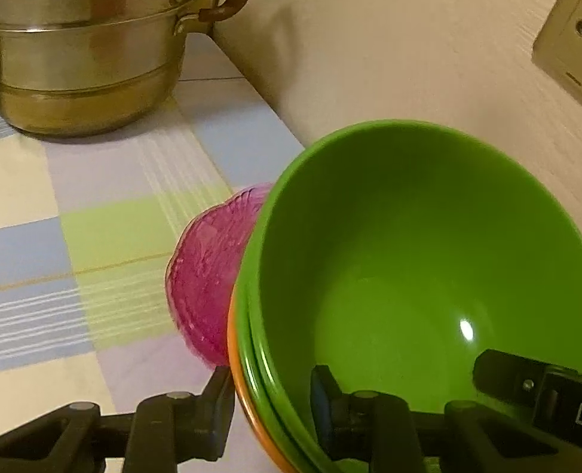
Is point column 573, row 303 out past 13 in from the camera?
no

Quick one: depth of point column 397, row 256?
about 7.8 in

Estimate the distance from the camera to point column 59, row 97.
about 15.7 in

How far do you reckon point column 515, row 334 is from point column 397, row 256?
about 2.6 in

Check if point column 515, row 334 is closer to camera than point column 445, row 95.
yes

In this picture, how far from the camera is point column 50, row 349?
about 11.8 in

Can you tell how far point column 0, row 392 is from the camera?
about 10.4 in

